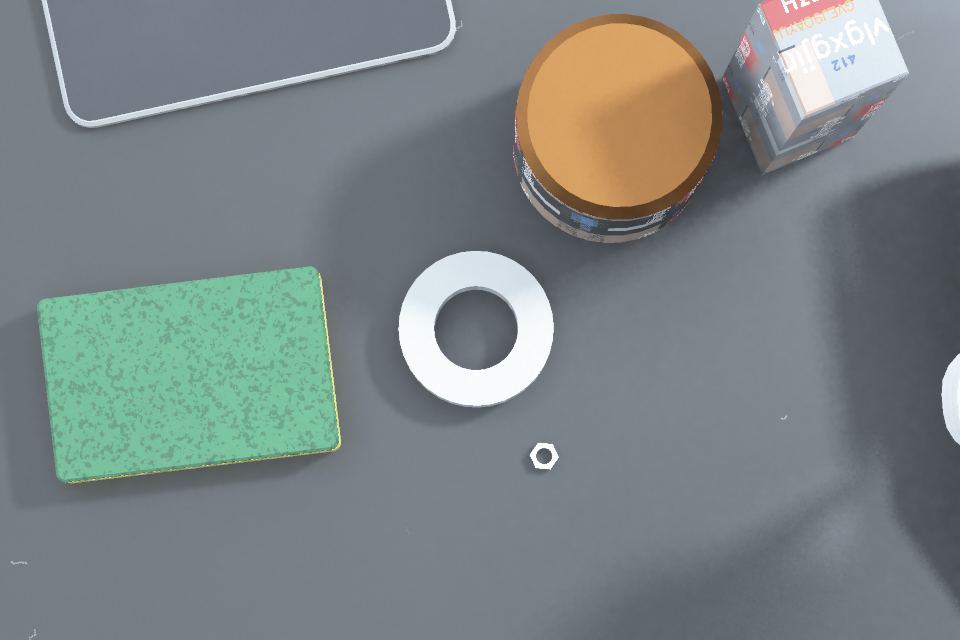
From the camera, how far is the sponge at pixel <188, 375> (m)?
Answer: 1.42 m
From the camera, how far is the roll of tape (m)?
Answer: 1.43 m
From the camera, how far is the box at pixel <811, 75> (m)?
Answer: 1.26 m
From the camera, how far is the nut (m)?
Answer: 1.44 m
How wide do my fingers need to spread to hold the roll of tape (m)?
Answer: 0.06 m
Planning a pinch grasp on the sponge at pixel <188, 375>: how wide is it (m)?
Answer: 0.07 m
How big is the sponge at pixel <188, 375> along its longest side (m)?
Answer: 0.11 m
